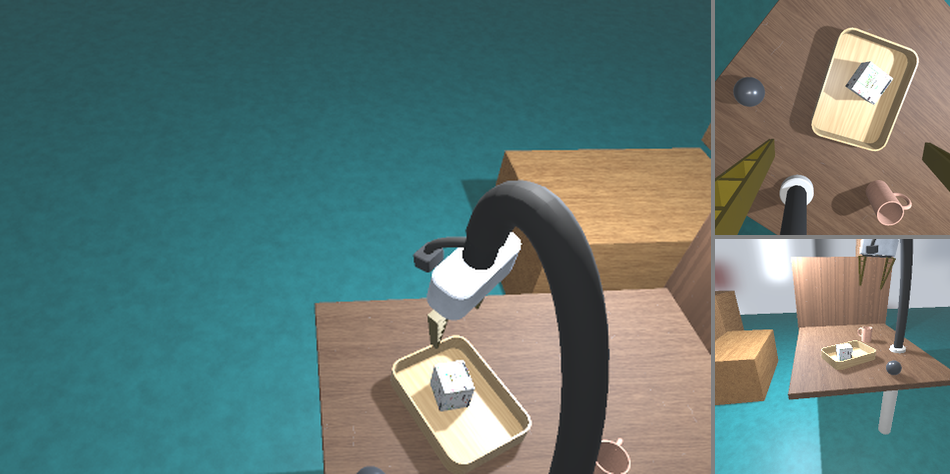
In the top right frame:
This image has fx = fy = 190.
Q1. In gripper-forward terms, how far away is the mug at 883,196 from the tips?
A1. 11.3 inches

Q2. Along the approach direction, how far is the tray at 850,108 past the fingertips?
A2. 14.2 inches

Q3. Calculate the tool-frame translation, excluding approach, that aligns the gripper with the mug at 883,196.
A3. right 5.0 inches; down 10.8 inches

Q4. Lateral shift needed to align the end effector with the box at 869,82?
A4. right 3.1 inches

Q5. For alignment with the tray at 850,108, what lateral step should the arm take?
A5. right 1.8 inches

